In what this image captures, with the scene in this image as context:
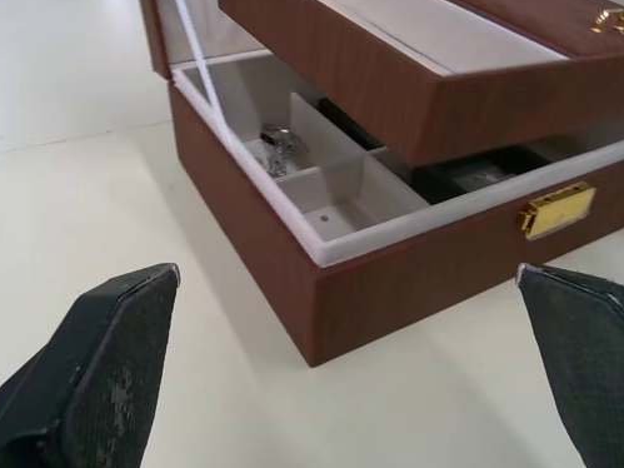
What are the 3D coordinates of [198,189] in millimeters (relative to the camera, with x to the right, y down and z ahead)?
(-63, -25, 273)

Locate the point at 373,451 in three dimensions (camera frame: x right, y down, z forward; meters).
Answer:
(0.020, 0.072, 0.164)

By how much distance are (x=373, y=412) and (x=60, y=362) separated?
13.4 centimetres

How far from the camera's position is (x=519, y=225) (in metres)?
0.197

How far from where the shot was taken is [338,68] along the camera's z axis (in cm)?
17.0

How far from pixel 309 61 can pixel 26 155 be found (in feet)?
0.677

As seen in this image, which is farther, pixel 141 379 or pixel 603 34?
pixel 603 34

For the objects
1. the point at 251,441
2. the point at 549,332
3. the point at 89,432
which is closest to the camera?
the point at 89,432

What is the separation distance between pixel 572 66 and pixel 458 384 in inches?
4.60

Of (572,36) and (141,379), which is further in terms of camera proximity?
(572,36)

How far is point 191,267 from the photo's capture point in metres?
0.229

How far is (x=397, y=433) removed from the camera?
0.556ft

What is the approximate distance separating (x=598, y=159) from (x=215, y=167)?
166 millimetres

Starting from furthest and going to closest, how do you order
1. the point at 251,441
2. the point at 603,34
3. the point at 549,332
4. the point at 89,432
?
the point at 603,34, the point at 251,441, the point at 549,332, the point at 89,432

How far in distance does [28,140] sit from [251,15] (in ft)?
0.606

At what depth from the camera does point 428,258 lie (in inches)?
7.04

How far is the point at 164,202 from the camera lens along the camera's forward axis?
266 mm

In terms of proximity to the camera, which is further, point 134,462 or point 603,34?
point 603,34

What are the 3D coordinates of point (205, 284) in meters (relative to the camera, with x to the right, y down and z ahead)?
(-0.048, 0.023, 0.220)

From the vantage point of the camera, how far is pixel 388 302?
0.598 ft

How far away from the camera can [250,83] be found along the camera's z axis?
27.6cm

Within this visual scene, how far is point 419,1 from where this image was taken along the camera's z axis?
0.208 m

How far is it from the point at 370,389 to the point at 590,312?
0.117m
